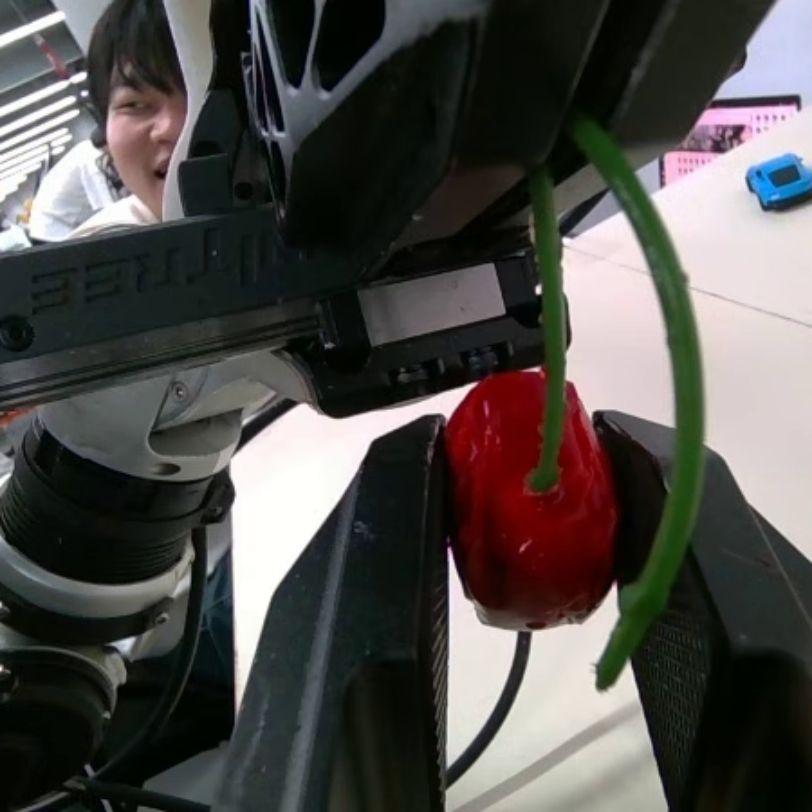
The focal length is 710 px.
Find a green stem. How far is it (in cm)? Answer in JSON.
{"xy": [544, 479], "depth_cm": 7.6}
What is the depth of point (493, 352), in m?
0.106
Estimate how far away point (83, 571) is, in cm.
21.5
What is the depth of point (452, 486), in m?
0.082
